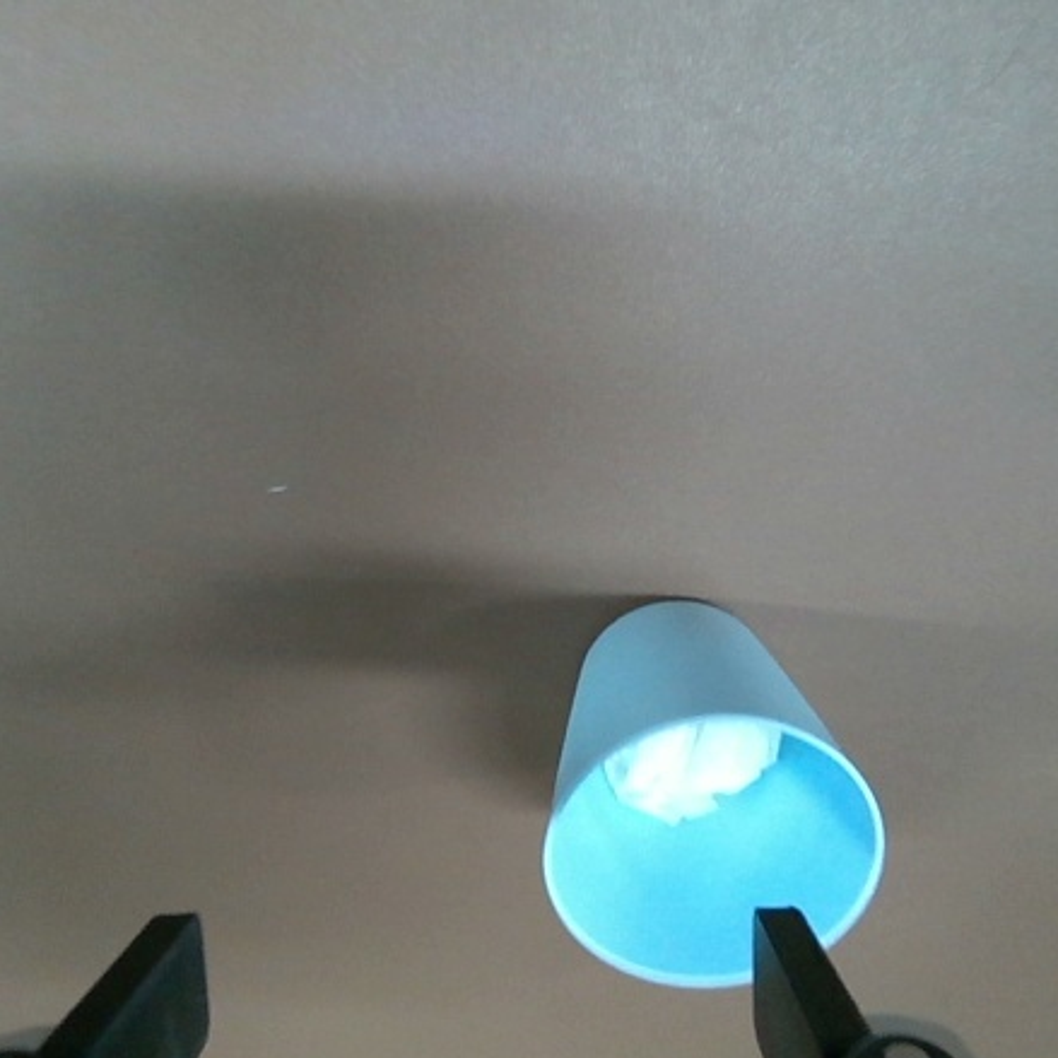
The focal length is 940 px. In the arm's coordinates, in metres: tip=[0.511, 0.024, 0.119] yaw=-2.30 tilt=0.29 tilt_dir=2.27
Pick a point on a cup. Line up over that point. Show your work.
Cup: pixel (712, 808)
Spot straight below the gripper: (517, 630)
Offset right in the image ≈ 0.056 m
Offset up in the image ≈ -0.046 m
Image right, in the arm's axes = (cos(yaw), sin(yaw)) = (cos(-2.30), sin(-2.30)) = (-0.666, -0.746)
Image up, in the arm's axes = (-sin(yaw), cos(yaw)) = (0.746, -0.666)
Move = offset right · image right + offset up · image up = 0.056 · (-0.666, -0.746) + (-0.046) · (0.746, -0.666) = (-0.072, -0.011) m
Target = tip + move = (0.511, 0.024) + (-0.072, -0.011) = (0.439, 0.013) m
Length of the move = √((-0.072)² + (-0.011)²) = 0.073 m
Already lined up (within 0.02 m)? 0.073 ≥ 0.02, so no
